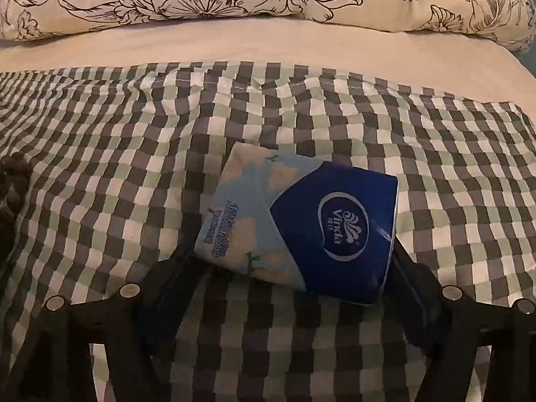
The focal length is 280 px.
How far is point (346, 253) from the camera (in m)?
0.095
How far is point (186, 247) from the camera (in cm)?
10.0
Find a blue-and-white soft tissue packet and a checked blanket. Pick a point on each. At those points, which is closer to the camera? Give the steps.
Blue-and-white soft tissue packet: pixel (305, 224), depth ~ 10.0 cm
Checked blanket: pixel (125, 149), depth ~ 14.4 cm
Compare the depths: 10.0 < 14.4
Answer: blue-and-white soft tissue packet
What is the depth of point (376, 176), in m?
0.108
